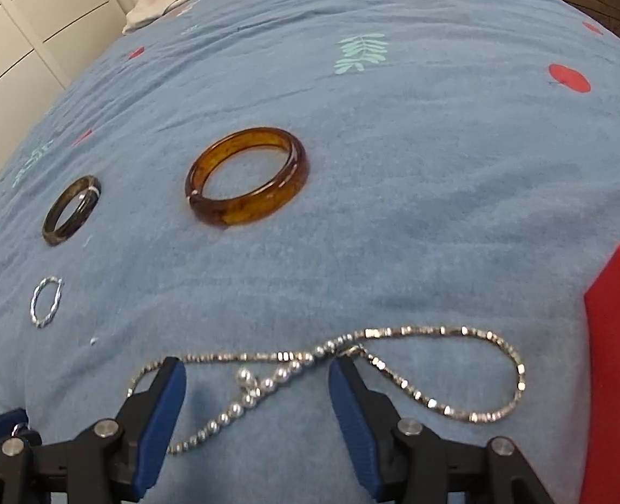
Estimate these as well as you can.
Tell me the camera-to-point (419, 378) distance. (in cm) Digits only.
10.9
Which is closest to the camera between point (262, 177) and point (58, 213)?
point (262, 177)
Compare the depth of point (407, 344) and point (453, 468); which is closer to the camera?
point (453, 468)
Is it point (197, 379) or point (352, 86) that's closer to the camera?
point (197, 379)
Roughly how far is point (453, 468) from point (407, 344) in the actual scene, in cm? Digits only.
5.5
